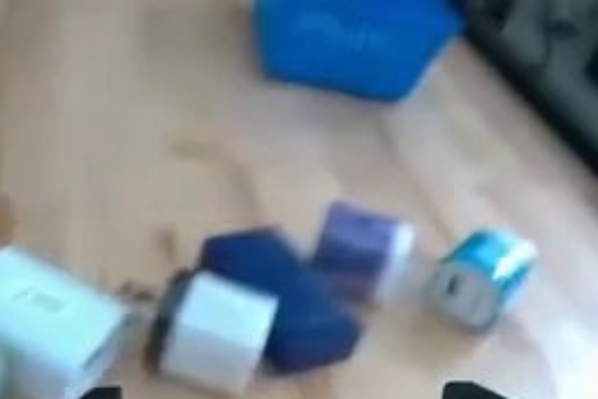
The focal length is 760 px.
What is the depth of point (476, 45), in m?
0.597
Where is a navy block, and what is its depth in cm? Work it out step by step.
Pixel: (249, 256)
Endpoints: (221, 237), (333, 364)
Apparent size = √((333 - 221)² + (364 - 237)²) = 169 px
Physical size ≈ 6.4 cm
Depth = focal length × physical size / apparent size = 760 × 6.4 / 169 = 28.8 cm
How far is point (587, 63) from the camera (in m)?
3.387
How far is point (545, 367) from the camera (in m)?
0.302
